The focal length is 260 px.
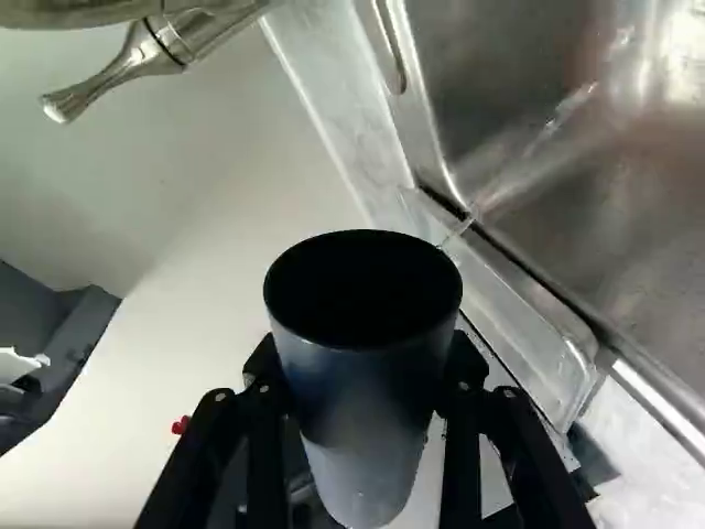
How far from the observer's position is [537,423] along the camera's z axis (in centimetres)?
10.6

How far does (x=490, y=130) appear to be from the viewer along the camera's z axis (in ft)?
0.89

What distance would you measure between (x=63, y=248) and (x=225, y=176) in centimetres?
25.6

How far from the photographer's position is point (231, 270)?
1.533ft

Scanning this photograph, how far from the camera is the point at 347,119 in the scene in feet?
1.15

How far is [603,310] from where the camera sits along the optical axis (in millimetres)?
184

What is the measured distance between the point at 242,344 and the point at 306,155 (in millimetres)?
425

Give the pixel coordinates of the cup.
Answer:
(369,409)

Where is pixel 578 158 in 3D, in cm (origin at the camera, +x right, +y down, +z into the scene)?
(20.7, -11.2, 24.8)

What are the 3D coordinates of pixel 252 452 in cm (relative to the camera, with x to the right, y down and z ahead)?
(-4.1, 6.6, 9.7)

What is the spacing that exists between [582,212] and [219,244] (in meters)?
0.47

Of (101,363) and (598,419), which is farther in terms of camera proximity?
(101,363)

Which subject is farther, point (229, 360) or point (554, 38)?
point (229, 360)

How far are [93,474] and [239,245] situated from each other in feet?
2.88

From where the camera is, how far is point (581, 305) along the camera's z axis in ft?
0.64

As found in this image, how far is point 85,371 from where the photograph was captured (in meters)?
0.50

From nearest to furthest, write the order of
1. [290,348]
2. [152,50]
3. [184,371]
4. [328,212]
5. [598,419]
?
1. [290,348]
2. [152,50]
3. [598,419]
4. [328,212]
5. [184,371]

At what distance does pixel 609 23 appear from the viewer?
0.22m
